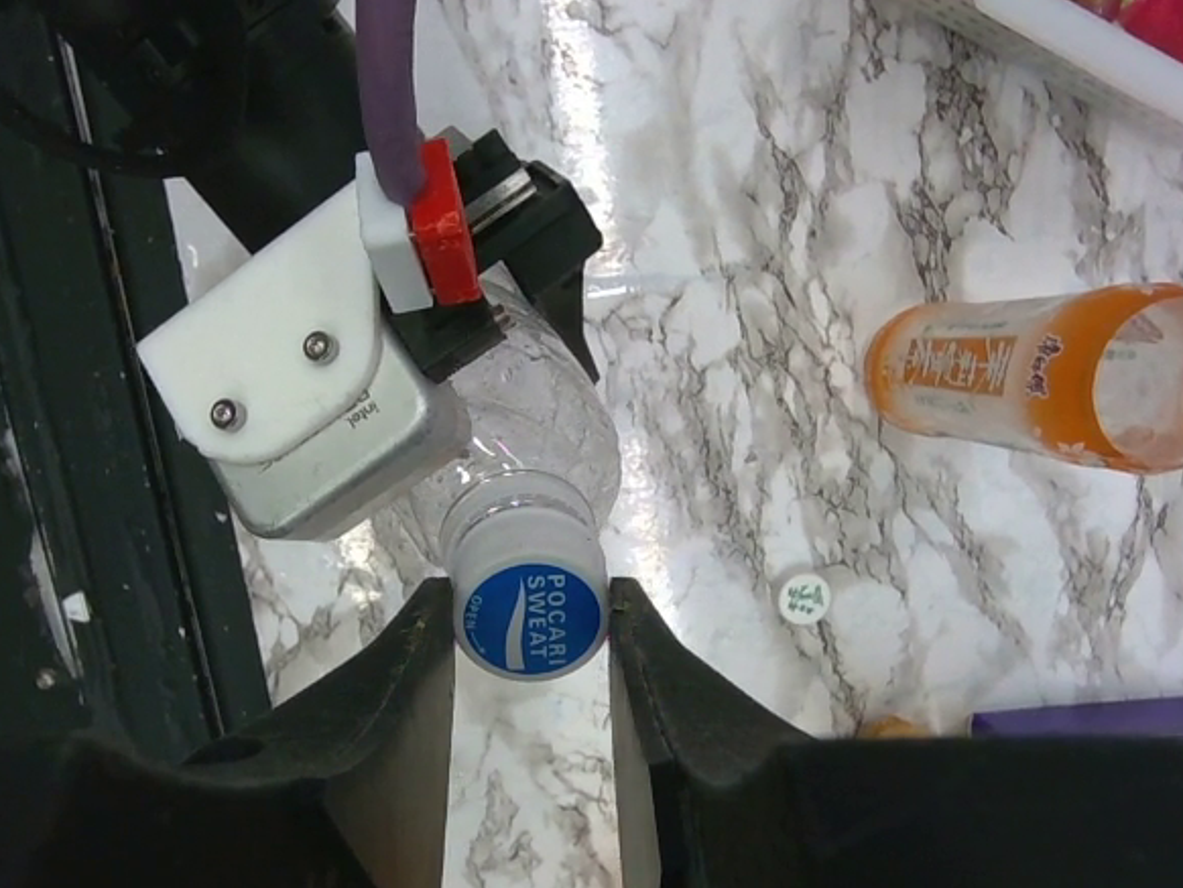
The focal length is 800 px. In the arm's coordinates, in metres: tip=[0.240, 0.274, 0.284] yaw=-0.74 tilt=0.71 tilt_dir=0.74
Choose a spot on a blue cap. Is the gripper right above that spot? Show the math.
Blue cap: at (531, 608)
Where the gripper would land: (535, 595)
Offset right in the image ≈ -0.001 m
Offset up in the image ≈ 0.000 m
Image right, in the arm's axes = (cos(yaw), sin(yaw)) = (cos(-0.74), sin(-0.74)) = (0.738, -0.674)
Image up, in the arm's axes = (-sin(yaw), cos(yaw)) = (0.674, 0.738)
Move = offset right × image right + offset up × image up = -0.001 × (0.738, -0.674) + 0.000 × (0.674, 0.738) = (-0.001, 0.001) m
Goal = tip + move = (0.240, 0.274) + (-0.001, 0.001) = (0.239, 0.275) m
Distance to move = √((-0.001)² + 0.001²) = 0.001 m
Lined up (within 0.02 m)? 0.001 < 0.02, so yes
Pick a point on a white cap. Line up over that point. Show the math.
White cap: at (801, 596)
Where the gripper would land: (535, 595)
Offset right in the image ≈ 0.150 m
Offset up in the image ≈ -0.085 m
Image right, in the arm's axes = (cos(yaw), sin(yaw)) = (cos(-0.74), sin(-0.74)) = (0.738, -0.674)
Image up, in the arm's axes = (-sin(yaw), cos(yaw)) = (0.674, 0.738)
Move = offset right × image right + offset up × image up = 0.150 × (0.738, -0.674) + (-0.085) × (0.674, 0.738) = (0.053, -0.164) m
Goal = tip + move = (0.240, 0.274) + (0.053, -0.164) = (0.293, 0.110) m
Distance to move = √(0.053² + (-0.164)²) = 0.172 m
Lined up before the move (within 0.02 m)? 0.172 ≥ 0.02, so no
